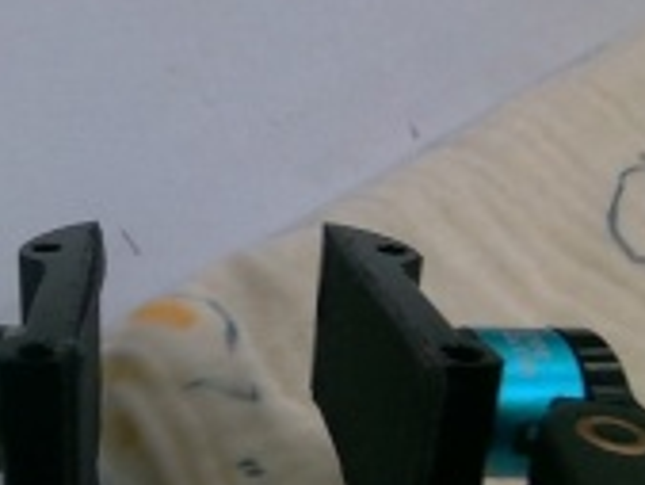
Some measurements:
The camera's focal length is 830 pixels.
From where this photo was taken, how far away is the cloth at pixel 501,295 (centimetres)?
approximately 13.2 centimetres
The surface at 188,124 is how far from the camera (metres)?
approximately 0.162 metres
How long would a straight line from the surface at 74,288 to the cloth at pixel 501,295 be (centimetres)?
approximately 7.3 centimetres
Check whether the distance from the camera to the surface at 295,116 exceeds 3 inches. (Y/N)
Y
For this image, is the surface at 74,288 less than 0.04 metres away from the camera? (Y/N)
N
